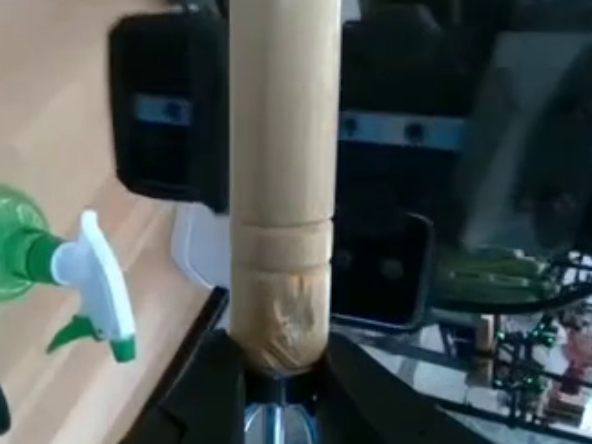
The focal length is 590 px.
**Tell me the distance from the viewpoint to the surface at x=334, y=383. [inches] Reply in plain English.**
The depth of the surface at x=334, y=383 is 3.3 in.

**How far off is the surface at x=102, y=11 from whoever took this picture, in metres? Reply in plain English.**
The surface at x=102, y=11 has a depth from the camera of 0.505 m.

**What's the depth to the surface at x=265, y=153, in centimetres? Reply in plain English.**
The estimated depth of the surface at x=265, y=153 from the camera is 8.8 cm.

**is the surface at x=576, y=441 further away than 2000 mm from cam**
Yes.

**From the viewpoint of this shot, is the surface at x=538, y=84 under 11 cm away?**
No.

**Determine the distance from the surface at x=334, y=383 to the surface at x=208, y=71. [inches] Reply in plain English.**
From the surface at x=334, y=383 to the surface at x=208, y=71 it is 5.7 in.

